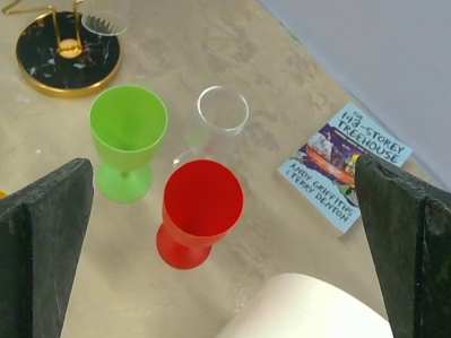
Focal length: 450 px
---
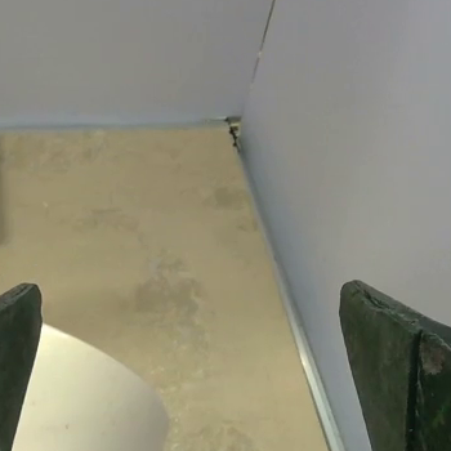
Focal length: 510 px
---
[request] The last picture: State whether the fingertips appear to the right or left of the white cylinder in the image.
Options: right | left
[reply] right
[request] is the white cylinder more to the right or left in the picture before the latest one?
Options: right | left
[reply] right
